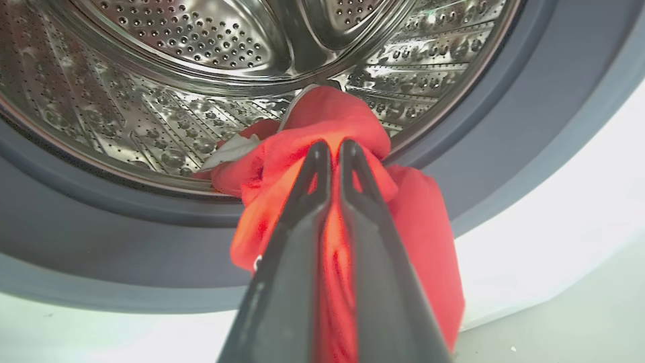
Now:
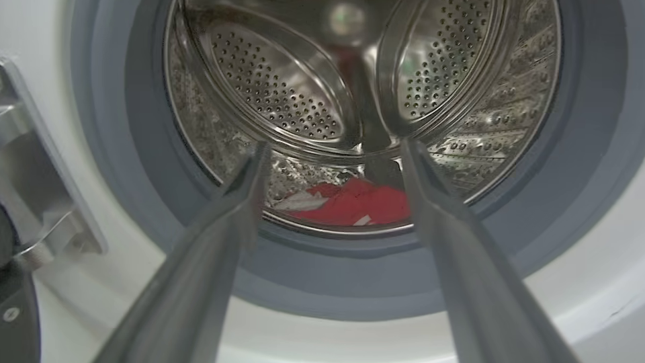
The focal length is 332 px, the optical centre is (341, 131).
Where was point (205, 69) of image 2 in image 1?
[67, 3]
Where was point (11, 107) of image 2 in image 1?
out of view
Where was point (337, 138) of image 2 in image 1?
[265, 64]
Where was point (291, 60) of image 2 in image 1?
out of view
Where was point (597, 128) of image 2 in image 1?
[597, 37]
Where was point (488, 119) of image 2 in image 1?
[431, 19]
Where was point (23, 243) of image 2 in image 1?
out of view
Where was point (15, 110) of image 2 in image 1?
out of view
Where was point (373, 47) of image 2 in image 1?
out of view
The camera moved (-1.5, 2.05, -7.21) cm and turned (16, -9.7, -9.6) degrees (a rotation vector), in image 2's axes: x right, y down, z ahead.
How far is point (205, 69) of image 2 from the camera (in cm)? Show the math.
Same point in image 1: (67, 3)
Lens distortion: too large to triangulate
Depth ≈ 56.2 cm
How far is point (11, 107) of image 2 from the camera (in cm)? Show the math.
Same point in image 1: out of view, so can't triangulate
Depth ≈ 17.6 cm
